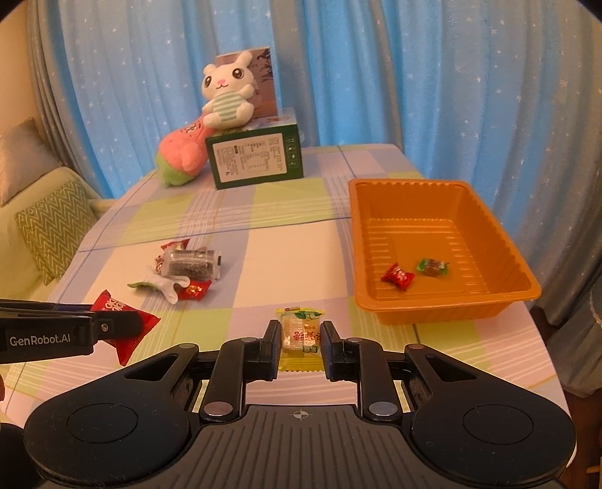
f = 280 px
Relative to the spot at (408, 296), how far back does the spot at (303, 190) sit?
My estimate is 23.7 cm.

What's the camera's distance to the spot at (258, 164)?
59.6 cm.

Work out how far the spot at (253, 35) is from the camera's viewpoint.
I'd estimate 68.7 cm.

